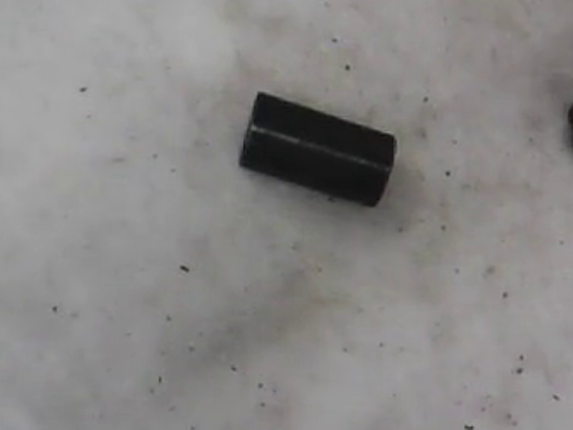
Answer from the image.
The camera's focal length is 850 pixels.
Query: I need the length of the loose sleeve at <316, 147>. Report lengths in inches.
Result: 1.3 inches, roughly.
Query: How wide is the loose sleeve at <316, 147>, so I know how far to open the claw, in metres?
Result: My estimate is 0.017 metres.
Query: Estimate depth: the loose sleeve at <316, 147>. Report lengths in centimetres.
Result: About 19.2 centimetres from the camera.
